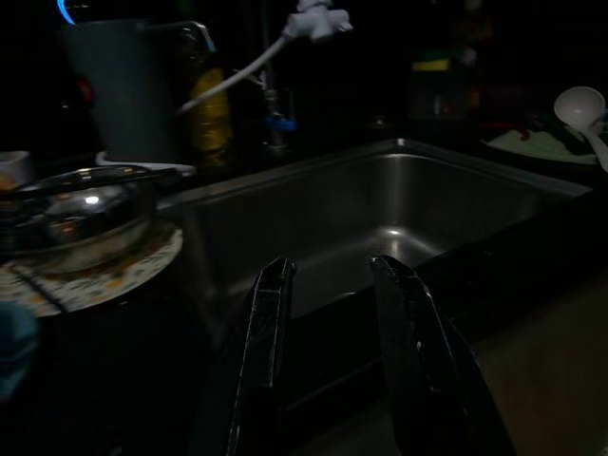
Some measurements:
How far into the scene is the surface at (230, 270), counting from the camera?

Around 67.2 cm.

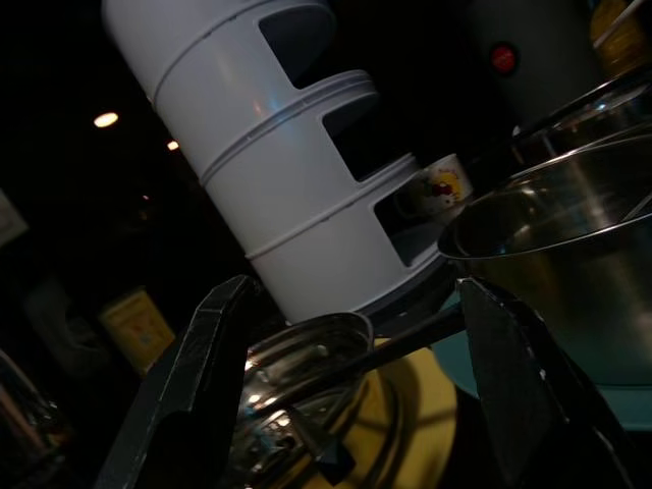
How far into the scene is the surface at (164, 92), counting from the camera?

Around 43.9 cm.

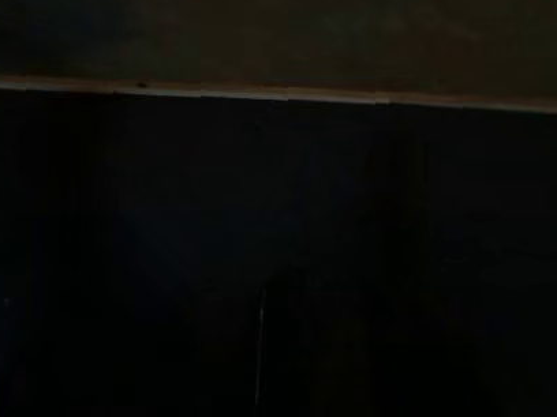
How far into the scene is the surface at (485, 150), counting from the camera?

Around 11.9 cm.

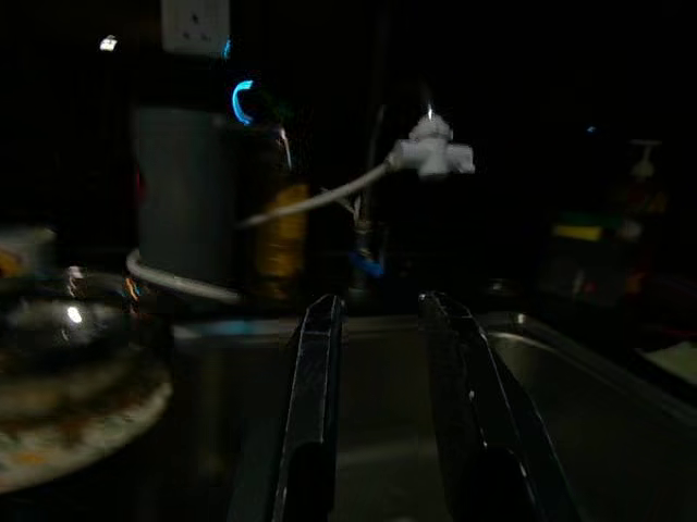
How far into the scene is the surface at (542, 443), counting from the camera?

Around 6.6 cm.

